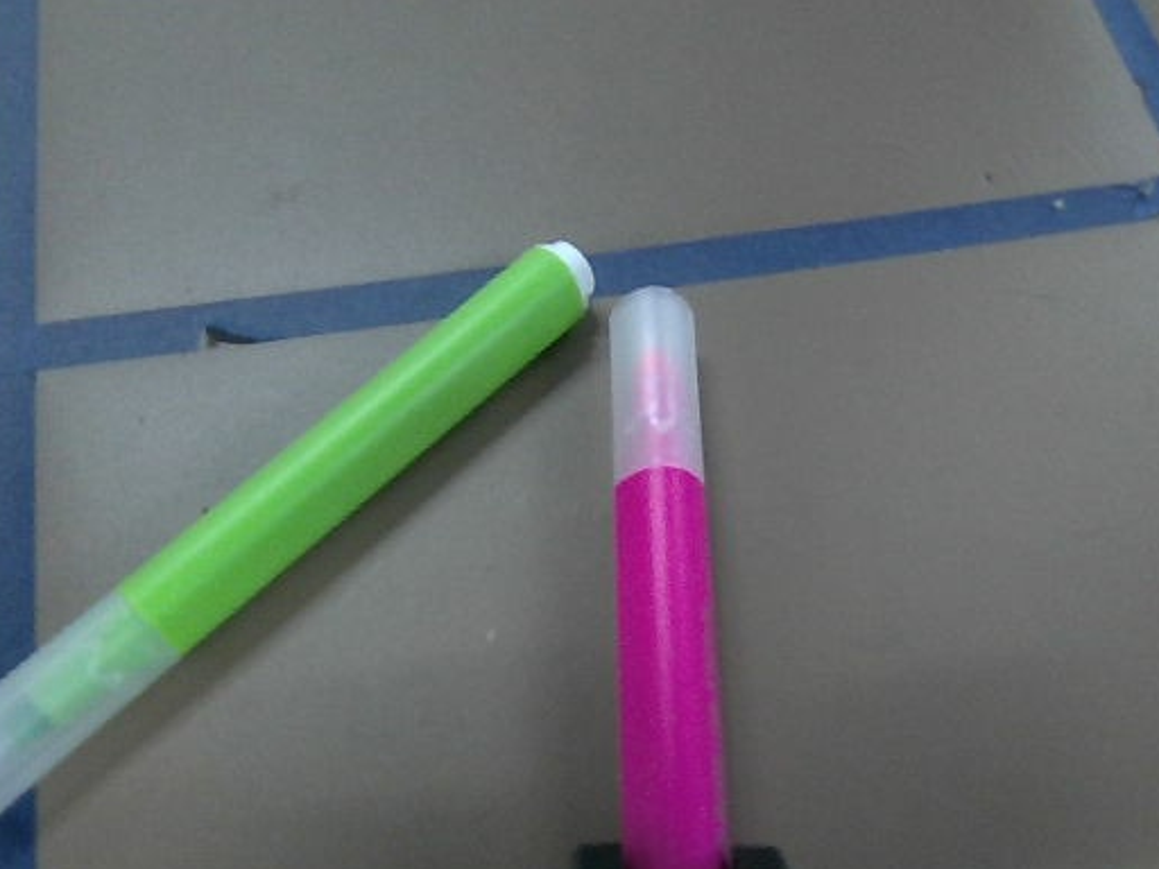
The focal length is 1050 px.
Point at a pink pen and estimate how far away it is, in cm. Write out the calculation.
Position in the image: (673, 786)
Endpoints: (621, 688), (716, 683)
Size in the image = √((716 - 621)² + (688 - 683)²) = 95 px
True size ≈ 1.5 cm
Depth = focal length · true size / size in the image = 1050 · 1.5 / 95 = 16.6 cm
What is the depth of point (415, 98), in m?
0.221
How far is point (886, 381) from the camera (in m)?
0.199
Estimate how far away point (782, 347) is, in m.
0.201
